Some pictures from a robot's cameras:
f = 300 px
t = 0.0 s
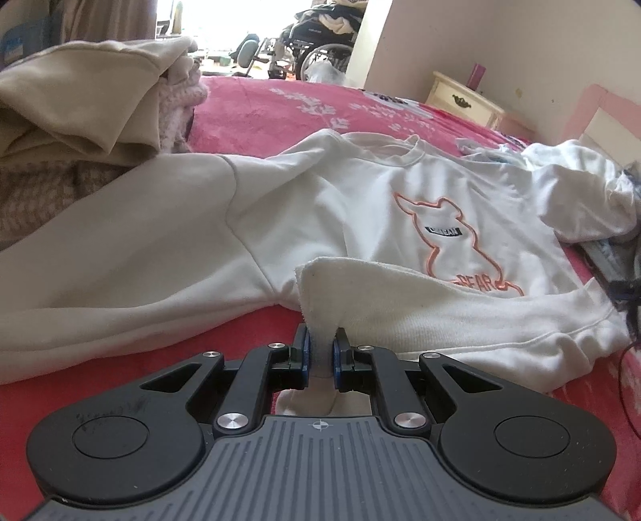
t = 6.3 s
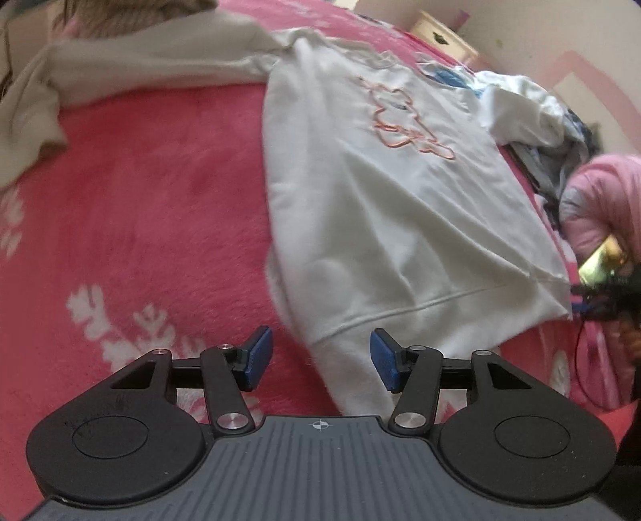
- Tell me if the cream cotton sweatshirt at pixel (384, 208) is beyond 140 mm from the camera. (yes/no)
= Yes.
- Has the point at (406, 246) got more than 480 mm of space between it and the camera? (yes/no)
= No.
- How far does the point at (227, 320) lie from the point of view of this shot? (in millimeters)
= 165
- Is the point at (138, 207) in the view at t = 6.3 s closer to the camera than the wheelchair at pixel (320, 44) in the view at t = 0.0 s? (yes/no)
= Yes.
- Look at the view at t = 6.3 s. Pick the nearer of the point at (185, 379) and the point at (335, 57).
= point at (185, 379)
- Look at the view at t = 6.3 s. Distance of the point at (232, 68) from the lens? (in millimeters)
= 260
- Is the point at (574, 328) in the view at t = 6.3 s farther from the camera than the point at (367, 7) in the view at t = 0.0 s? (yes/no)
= No.
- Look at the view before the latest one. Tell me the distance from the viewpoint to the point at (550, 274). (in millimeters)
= 319
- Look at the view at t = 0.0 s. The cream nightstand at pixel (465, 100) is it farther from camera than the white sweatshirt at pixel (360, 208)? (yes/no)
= Yes.
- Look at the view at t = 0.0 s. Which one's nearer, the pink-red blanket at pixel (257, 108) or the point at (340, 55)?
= pink-red blanket at pixel (257, 108)
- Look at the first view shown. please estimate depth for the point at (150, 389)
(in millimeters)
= 68
